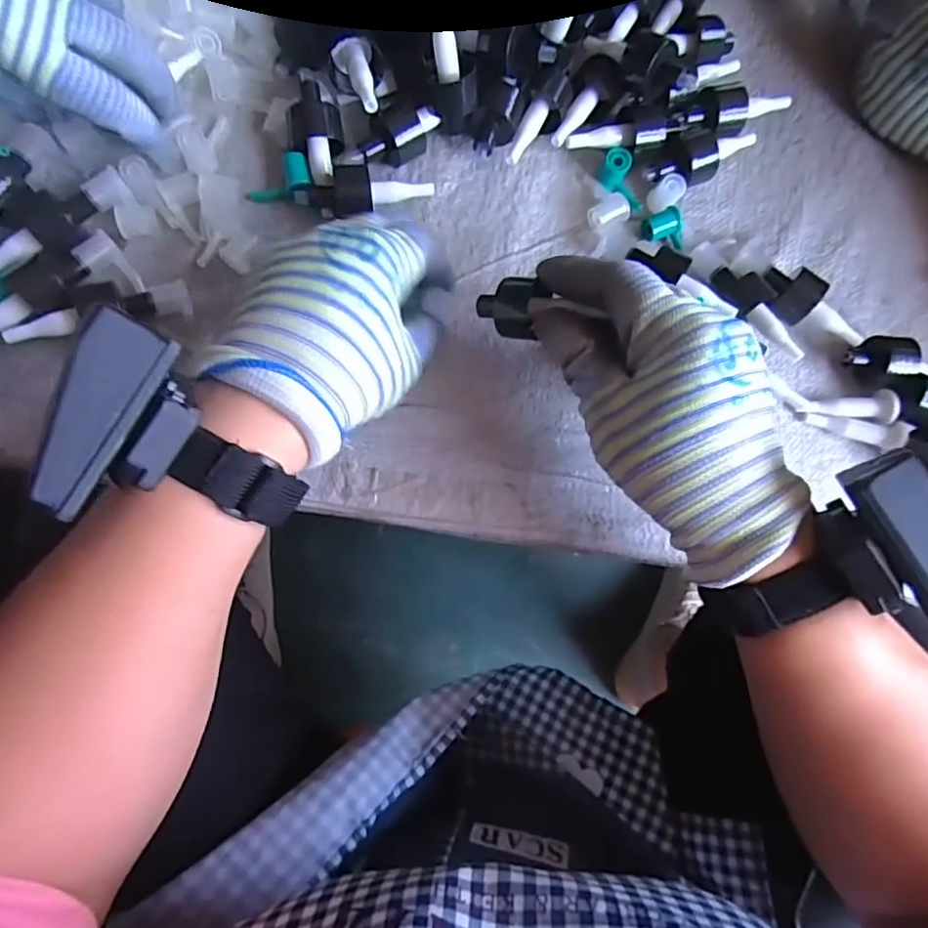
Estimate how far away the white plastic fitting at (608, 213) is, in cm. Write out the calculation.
Endpoints: (587, 219), (630, 204)
True size ≈ 2.8 cm
Size in the image = √((630 - 587)² + (219 - 204)²) = 46 px
Focal length ≈ 590 px
Depth = focal length × true size / size in the image = 590 × 2.8 / 46 = 35.9 cm
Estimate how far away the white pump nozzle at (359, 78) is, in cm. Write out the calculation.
Endpoints: (341, 40), (376, 112)
True size ≈ 4.3 cm
Size in the image = √((376 - 341)² + (112 - 40)²) = 80 px
Depth = focal length × true size / size in the image = 590 × 4.3 / 80 = 31.7 cm
